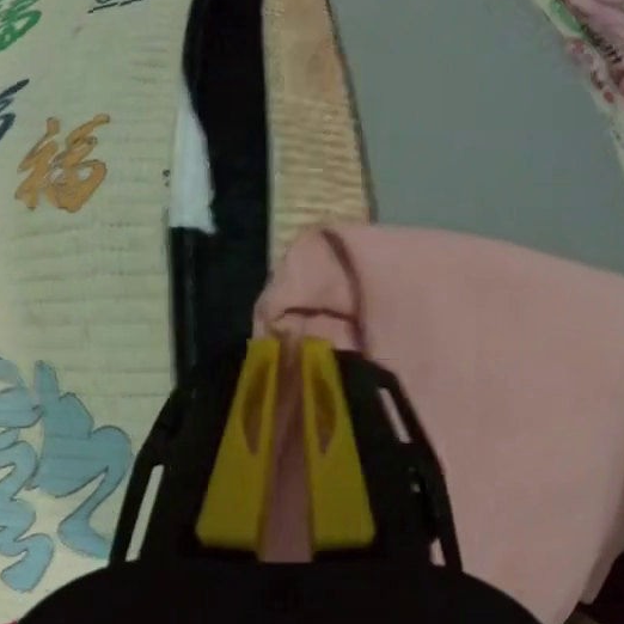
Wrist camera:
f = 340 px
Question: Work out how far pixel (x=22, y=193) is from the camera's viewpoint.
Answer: 18.2 cm.

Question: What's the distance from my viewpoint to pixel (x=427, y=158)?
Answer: 27.1 cm.

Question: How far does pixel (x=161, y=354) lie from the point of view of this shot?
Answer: 20.5 cm.

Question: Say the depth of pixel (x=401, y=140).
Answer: 26.6 cm.

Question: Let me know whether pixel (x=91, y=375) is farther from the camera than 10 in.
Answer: No.

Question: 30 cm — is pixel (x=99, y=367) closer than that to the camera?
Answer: Yes.

